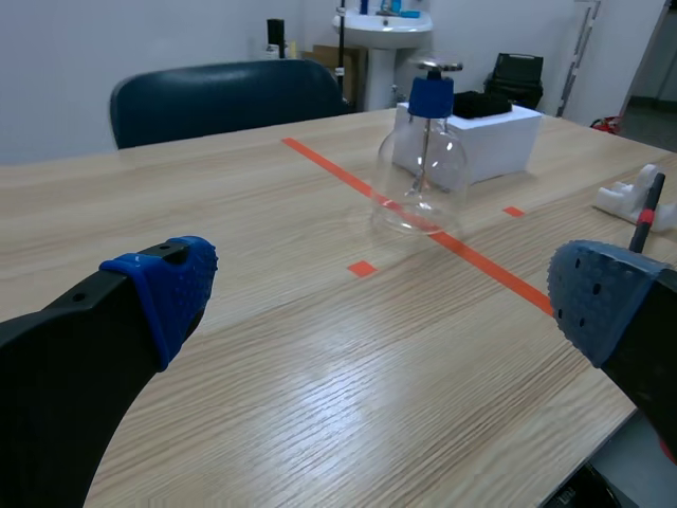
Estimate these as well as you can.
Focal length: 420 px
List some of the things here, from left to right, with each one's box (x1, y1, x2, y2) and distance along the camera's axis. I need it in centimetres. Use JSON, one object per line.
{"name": "dark green chair", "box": [110, 60, 347, 149], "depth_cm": 64.5}
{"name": "cardboard box", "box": [301, 46, 363, 105], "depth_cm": 212.8}
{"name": "white pedestal sink", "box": [345, 10, 433, 111], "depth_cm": 218.7}
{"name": "clear pump bottle", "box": [371, 59, 469, 234], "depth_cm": 38.9}
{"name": "white box", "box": [394, 103, 542, 188], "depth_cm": 51.8}
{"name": "black pen", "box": [629, 173, 665, 253], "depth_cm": 41.0}

